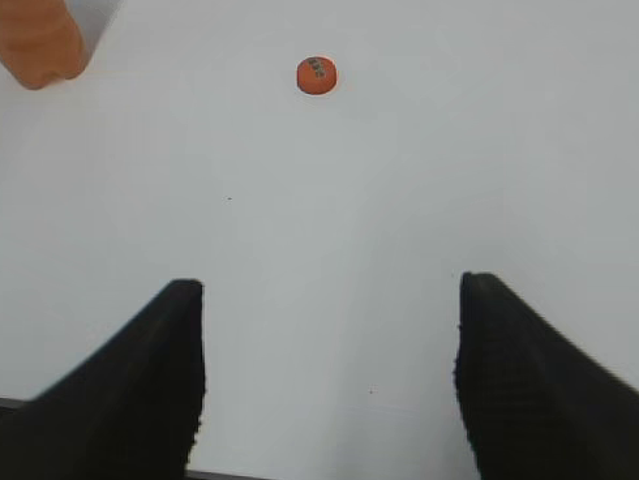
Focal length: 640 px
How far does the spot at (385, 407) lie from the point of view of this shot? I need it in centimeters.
about 33.6 cm
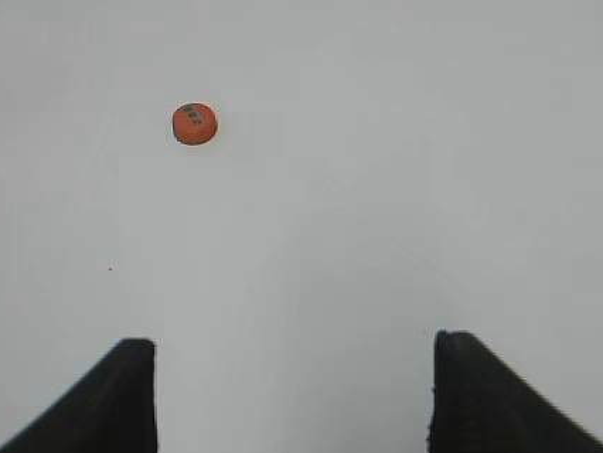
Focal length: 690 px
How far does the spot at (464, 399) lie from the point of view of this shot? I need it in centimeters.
about 9.9 cm
